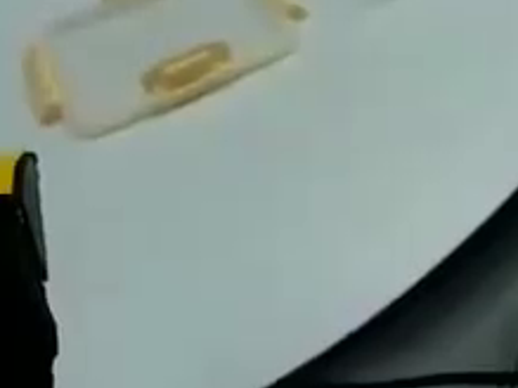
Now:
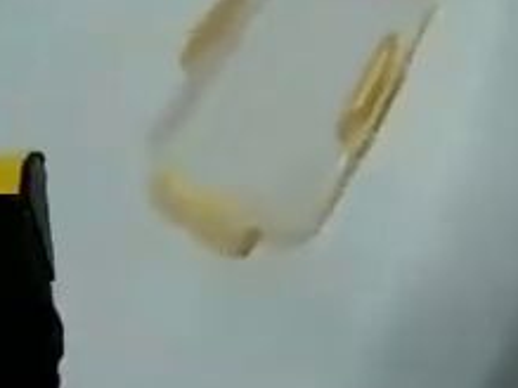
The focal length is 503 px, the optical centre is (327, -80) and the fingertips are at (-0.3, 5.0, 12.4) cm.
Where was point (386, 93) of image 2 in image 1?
[201, 84]
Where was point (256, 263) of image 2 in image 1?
[46, 131]
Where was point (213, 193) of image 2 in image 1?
[55, 77]
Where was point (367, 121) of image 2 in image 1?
[174, 92]
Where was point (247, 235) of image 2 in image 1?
[50, 109]
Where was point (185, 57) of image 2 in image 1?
out of view
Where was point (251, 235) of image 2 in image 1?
[54, 112]
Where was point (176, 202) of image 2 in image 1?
[34, 70]
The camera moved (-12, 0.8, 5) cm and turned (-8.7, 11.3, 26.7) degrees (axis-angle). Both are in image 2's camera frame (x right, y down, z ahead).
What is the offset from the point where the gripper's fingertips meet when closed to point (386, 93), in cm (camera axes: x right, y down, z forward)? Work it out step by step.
In image 1: (201, 84)
Lens distortion: large, but it mostly cancels out here
Corrected for the turn = (201, 84) rotated by (8.7, -11.3, -26.7) degrees = (174, 73)
Shift in x = 174 − 386 = -212 px
Pixels from centre = 174 − 327 = -153 px
Depth = (focal length × move right − pixels from centre × move ahead) ÷ shift = (503 × (-12) − (-153) × 5) ÷ (-212) = (-6036 − (-765)) ÷ (-212) = -5271 ÷ (-212) = 24.9 cm
Right of the camera ≈ 3.1 cm
Down from the camera ≈ 9.0 cm
Offset = (right, down, depth) − fingertips = (3.1, 9.0, 24.9) − (-0.3, 5.0, 12.4) = (3.4, 4.0, 12.5) cm
Between the fingers? no
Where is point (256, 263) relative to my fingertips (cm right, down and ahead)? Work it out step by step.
In image 1: (46, 131)
Lens distortion: too large to triangulate
Estimated depth ≈ 19.8 cm
Right of the camera ≈ -3.4 cm
Down from the camera ≈ 16.4 cm
Offset = (right, down, depth) − fingertips = (-3.4, 16.4, 19.8) − (-0.3, 5.0, 12.4) = (-3.1, 11.4, 7.4) cm
Between the fingers? no
